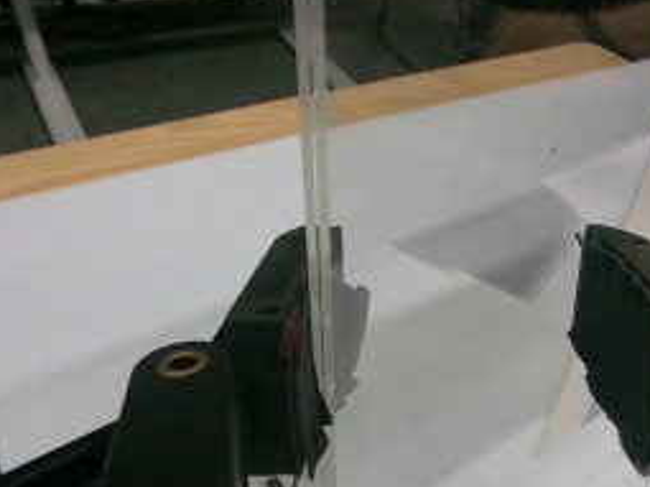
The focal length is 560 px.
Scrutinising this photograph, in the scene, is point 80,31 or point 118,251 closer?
point 118,251

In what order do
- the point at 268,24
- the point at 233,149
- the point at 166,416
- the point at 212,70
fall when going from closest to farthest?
the point at 166,416 → the point at 233,149 → the point at 212,70 → the point at 268,24

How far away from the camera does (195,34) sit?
1942 mm

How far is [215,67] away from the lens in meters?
1.788

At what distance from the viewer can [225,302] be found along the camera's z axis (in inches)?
10.69

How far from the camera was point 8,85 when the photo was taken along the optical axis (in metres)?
1.624

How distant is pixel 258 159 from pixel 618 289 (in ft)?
0.972

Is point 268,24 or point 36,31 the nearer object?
point 36,31

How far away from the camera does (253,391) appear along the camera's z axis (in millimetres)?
76

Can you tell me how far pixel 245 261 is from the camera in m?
0.292

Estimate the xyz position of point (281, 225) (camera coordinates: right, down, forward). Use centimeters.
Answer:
(-2.2, -1.0, 31.4)

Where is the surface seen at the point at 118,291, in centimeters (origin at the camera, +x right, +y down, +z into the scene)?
(-9.4, 2.3, 27.4)

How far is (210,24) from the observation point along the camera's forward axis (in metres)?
2.019

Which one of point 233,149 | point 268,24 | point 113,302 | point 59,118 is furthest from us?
point 268,24

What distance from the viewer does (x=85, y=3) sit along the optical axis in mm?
1909

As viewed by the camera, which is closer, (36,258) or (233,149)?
(36,258)

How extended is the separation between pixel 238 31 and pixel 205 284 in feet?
6.198

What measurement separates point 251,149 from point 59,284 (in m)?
0.142

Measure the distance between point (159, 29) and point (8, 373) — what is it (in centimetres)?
190.8

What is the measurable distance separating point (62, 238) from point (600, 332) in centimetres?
27.5

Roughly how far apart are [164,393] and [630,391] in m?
0.065

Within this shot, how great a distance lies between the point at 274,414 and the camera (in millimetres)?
77

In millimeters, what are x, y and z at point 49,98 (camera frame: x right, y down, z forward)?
(-687, -368, 1522)
